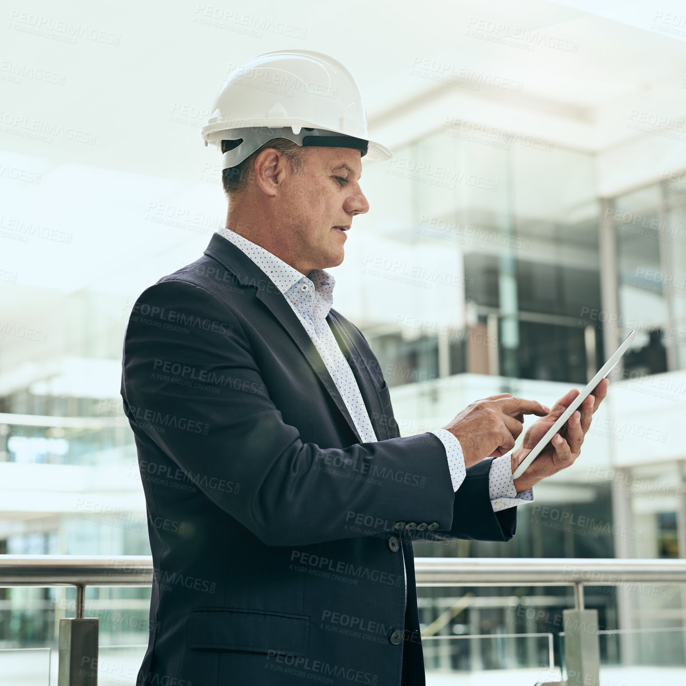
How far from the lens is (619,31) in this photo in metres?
9.04

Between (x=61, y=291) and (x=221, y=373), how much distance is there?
13622 mm

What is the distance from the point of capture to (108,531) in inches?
571

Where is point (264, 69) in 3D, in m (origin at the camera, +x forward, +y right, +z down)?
(1.71, -0.16, -0.56)

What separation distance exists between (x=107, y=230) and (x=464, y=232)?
5.39 meters

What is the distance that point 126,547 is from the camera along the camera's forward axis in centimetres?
1421

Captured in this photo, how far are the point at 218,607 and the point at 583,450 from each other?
38.3 feet

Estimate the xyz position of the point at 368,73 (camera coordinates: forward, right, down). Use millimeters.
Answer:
(9617, 292, -3081)

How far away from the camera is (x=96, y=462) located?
45.5ft

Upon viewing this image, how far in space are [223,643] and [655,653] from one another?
1.90 m

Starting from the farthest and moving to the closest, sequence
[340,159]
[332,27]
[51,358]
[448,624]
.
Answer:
[51,358] → [448,624] → [332,27] → [340,159]

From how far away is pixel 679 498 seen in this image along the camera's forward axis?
11773 mm

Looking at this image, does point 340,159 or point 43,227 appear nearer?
point 340,159

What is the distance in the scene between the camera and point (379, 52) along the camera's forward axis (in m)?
8.98

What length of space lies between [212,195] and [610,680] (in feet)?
32.2

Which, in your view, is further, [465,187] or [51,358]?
[51,358]

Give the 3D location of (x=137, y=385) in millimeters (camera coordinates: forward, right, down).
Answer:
(1354, -332, 69)

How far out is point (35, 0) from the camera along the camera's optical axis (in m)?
7.50

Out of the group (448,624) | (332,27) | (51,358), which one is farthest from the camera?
(51,358)

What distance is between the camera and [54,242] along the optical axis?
13.1 meters

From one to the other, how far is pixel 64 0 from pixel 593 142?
25.7 feet

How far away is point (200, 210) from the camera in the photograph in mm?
11938
